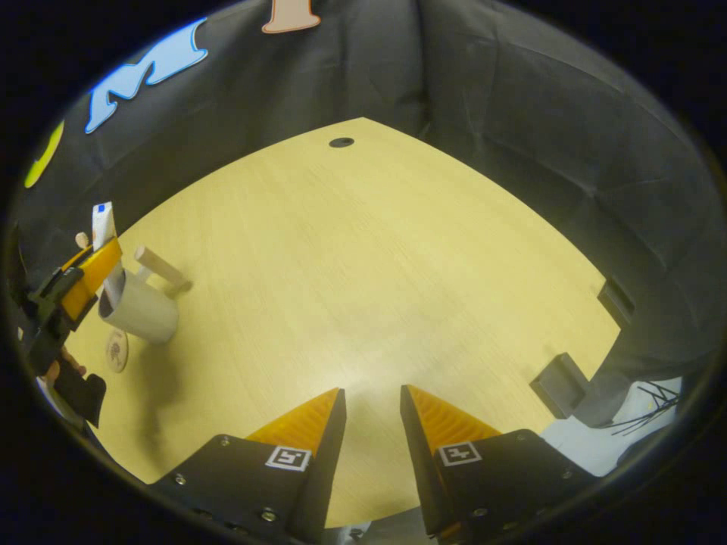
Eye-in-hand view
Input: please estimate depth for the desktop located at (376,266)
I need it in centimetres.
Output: That's 27.9 cm.
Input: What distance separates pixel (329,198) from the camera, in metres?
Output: 0.349 m, roughly.
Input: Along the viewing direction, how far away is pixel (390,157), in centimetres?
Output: Roughly 40.6 cm from the viewpoint.
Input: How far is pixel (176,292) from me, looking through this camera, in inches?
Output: 11.0 in from the camera.
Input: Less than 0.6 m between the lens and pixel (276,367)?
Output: yes
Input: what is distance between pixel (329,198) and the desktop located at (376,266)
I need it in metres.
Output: Approximately 0.153 m.
